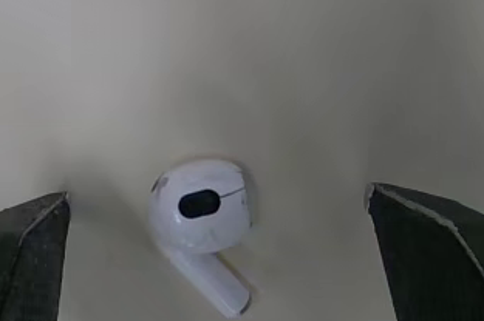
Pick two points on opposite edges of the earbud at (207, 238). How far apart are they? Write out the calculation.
Real span ≈ 1.5 cm
Edges: (155, 238), (242, 238)
Apparent span = 242 − 155 = 87 px
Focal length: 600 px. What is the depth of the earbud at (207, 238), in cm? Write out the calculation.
Depth = focal length × real span ÷ apparent span = 600 × 1.5 ÷ 87 = 10.3 cm
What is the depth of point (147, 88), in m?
0.10
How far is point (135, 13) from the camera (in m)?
0.09
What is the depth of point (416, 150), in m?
0.10
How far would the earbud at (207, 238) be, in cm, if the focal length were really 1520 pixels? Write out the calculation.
Depth = focal length × real span ÷ apparent span = 1520 × 1.5 ÷ 87 = 26.2 cm
